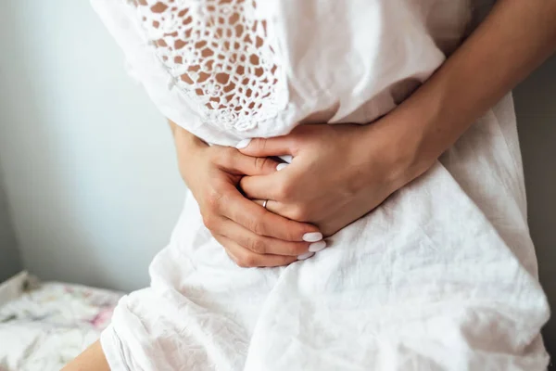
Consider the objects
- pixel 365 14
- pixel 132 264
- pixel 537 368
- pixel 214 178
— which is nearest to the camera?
pixel 365 14

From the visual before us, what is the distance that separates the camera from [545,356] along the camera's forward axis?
51 centimetres

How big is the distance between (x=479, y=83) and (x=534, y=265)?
19 cm

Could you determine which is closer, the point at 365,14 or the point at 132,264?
the point at 365,14

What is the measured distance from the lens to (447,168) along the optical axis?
1.75 ft

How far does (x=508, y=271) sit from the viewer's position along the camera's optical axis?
18.8 inches

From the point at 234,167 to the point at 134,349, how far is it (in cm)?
23

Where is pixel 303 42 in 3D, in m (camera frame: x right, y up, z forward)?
(0.02, 0.12, 0.42)

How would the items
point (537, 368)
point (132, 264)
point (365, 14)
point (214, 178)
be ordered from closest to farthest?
point (365, 14) → point (537, 368) → point (214, 178) → point (132, 264)

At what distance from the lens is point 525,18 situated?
46cm

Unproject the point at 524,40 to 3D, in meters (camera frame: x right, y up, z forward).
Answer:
(0.22, 0.13, 0.47)

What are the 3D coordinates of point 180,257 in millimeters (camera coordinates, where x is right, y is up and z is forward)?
(-126, -93, 670)

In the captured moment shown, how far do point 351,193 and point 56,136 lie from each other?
86 cm

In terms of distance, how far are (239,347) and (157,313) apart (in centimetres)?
11

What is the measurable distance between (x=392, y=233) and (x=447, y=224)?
52 millimetres

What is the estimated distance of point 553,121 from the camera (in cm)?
69

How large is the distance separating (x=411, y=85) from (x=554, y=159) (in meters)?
0.32

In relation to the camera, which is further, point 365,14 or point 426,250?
point 426,250

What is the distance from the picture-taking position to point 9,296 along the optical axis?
1213mm

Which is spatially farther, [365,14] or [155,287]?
[155,287]

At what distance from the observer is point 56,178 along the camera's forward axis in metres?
1.21

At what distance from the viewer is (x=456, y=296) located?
485 mm

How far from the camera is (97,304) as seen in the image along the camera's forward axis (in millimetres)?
1135
